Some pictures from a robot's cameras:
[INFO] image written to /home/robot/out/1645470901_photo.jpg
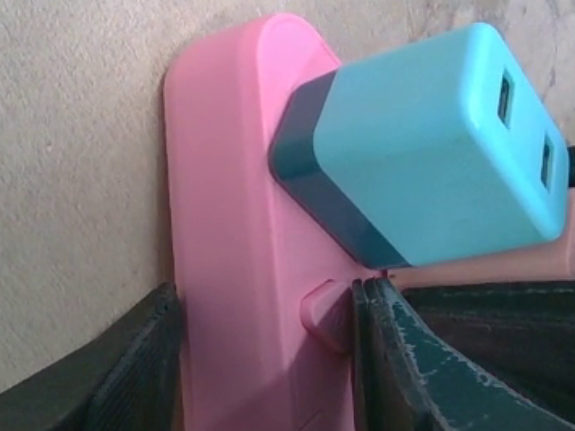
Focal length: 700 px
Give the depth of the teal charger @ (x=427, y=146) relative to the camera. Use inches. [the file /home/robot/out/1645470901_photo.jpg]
4.5
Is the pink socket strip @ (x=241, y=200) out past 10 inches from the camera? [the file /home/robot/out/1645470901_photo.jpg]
No
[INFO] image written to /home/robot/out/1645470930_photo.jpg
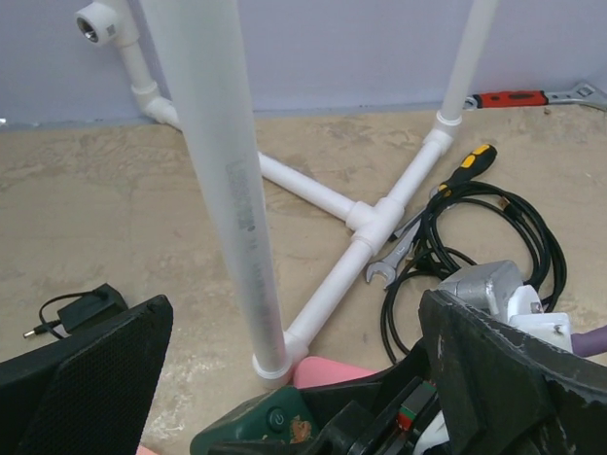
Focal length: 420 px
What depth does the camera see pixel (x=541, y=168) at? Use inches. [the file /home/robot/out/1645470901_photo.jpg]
5.1
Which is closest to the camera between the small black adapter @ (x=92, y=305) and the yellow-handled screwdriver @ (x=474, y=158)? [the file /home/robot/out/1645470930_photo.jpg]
small black adapter
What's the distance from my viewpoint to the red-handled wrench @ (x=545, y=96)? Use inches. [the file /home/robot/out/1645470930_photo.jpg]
24.5
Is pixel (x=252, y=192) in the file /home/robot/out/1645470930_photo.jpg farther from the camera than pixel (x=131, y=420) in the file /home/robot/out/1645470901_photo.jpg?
Yes
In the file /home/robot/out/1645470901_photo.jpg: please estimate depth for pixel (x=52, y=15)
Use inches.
5.6
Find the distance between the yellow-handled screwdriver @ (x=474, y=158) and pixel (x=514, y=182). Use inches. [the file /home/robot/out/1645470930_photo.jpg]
2.6
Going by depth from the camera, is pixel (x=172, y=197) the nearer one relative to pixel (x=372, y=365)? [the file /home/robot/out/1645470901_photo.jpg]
No
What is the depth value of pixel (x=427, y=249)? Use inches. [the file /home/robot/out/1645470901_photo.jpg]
5.5
